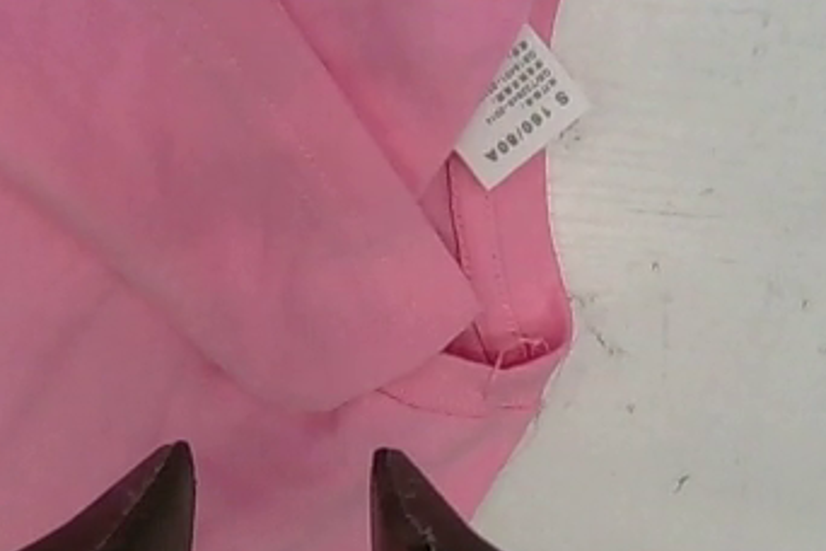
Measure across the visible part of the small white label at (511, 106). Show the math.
Real size ≈ 3.0 cm
Edges: (458, 151), (560, 66)
Size in pixels = √((560 - 458)² + (151 - 66)²) = 133 px
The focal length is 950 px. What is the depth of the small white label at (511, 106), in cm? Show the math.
Distance from the camera = focal length · real size / size in pixels = 950 · 3.0 / 133 = 21.4 cm
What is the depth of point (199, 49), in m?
0.221
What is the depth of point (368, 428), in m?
0.258
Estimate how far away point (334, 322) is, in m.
0.246
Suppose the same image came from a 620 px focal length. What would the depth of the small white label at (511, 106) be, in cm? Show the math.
Distance from the camera = focal length · real size / size in pixels = 620 · 3.0 / 133 = 14.0 cm
